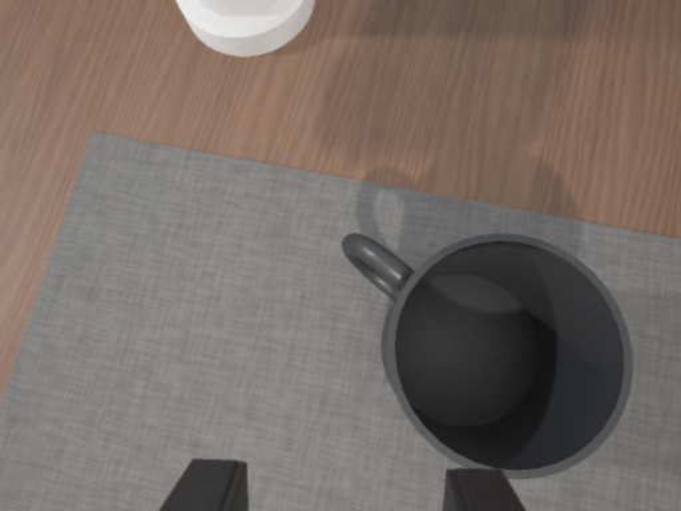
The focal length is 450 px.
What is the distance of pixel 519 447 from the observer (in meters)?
0.185

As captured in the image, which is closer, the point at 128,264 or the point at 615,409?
the point at 615,409

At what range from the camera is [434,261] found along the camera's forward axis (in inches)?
6.82

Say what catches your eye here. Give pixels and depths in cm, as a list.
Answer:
- mug (502,350): 24.6 cm

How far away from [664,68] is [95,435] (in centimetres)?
40.3

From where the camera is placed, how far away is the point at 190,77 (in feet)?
0.976

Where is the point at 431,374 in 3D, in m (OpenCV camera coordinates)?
(0.050, 0.065, 0.246)

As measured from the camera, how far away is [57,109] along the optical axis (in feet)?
0.982

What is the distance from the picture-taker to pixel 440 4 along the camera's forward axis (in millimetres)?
296

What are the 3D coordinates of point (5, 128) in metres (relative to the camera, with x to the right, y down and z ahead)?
(-0.222, -0.084, 0.299)

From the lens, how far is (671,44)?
0.921 ft

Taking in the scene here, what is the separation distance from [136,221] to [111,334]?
2.73 inches

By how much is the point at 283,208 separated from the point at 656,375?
0.744 ft

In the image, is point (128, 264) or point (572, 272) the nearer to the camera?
point (572, 272)

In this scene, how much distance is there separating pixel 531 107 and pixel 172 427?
0.285 m

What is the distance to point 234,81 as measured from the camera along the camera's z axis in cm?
29.5

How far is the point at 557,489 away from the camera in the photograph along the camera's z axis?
0.772ft

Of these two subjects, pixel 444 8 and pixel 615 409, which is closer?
pixel 615 409
